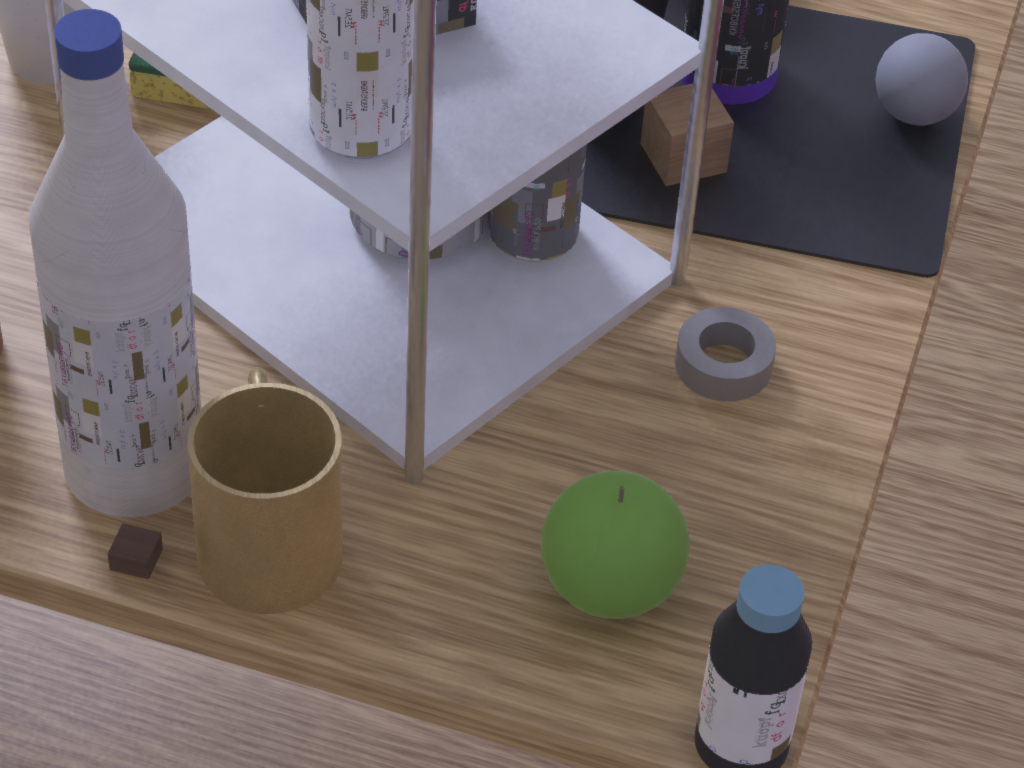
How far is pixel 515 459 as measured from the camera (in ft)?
4.409

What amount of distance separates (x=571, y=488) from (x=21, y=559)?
0.290m

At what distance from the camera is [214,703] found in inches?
88.09

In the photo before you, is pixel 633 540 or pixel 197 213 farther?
pixel 197 213

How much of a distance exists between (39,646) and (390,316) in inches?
38.91

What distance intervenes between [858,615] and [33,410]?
3.833 feet

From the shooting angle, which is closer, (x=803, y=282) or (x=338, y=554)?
(x=338, y=554)

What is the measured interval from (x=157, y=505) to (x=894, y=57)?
1.773ft

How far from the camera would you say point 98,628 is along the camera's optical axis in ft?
7.508

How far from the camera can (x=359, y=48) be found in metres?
1.183

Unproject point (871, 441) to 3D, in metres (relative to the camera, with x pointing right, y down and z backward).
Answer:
(0.200, 0.032, -1.364)

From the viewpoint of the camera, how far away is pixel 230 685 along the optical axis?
2.252m

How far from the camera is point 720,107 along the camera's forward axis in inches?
58.36

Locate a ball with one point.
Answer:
[921, 79]

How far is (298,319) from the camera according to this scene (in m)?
1.394

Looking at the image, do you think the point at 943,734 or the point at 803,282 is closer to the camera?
the point at 803,282

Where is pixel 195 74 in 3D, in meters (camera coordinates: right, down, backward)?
(-0.165, -0.161, -1.279)

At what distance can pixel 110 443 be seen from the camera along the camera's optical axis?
126.1 cm
